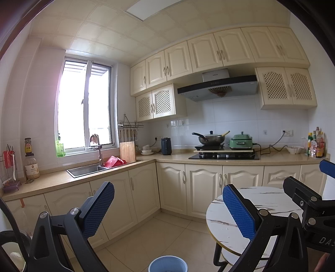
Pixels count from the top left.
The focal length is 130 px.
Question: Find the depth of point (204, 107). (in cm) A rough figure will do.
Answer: 186 cm

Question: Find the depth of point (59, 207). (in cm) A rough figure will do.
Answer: 70 cm

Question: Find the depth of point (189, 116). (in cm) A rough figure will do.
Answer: 201 cm

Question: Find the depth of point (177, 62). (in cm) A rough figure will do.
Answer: 157 cm

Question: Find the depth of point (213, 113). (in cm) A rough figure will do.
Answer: 180 cm

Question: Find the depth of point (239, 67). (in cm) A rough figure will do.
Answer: 118 cm

